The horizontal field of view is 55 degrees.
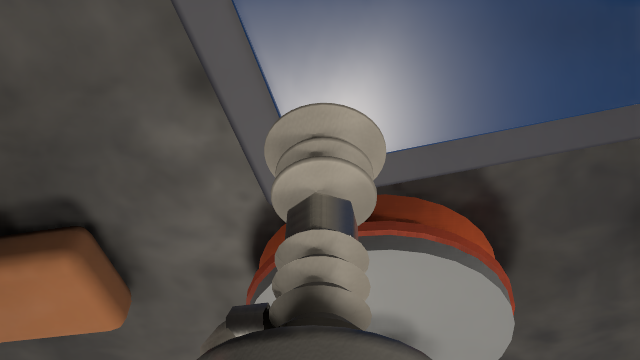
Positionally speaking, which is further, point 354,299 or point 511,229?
point 511,229

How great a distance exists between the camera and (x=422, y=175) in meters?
0.234

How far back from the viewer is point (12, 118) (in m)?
0.247

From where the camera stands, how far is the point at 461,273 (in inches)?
9.90

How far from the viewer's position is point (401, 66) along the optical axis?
0.650ft

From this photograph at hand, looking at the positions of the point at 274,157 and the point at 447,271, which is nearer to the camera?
the point at 274,157

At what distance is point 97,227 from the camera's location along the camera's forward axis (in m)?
0.290

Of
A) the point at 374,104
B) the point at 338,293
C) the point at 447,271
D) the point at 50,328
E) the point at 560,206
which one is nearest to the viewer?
the point at 338,293

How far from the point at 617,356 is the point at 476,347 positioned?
12.4cm

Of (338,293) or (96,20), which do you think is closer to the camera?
(338,293)

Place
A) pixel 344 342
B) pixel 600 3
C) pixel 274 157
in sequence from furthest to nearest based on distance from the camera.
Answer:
pixel 600 3 → pixel 274 157 → pixel 344 342

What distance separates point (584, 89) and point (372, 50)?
7.2cm

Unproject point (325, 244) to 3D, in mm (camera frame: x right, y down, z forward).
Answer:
(1, 10, 98)

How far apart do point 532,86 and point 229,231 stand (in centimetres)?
15.4

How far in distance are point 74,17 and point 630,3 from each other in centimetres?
18.3

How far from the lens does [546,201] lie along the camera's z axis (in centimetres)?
27.1

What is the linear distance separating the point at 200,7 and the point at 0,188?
0.148 m

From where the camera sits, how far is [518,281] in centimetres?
30.9

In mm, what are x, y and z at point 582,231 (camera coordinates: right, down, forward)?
(122, 24, 283)

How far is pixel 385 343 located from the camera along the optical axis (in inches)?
2.81

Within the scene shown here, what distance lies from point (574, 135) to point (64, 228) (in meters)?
0.223

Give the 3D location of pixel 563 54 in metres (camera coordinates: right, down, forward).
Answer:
(0.077, -0.040, 0.194)

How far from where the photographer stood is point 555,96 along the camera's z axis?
0.671 feet
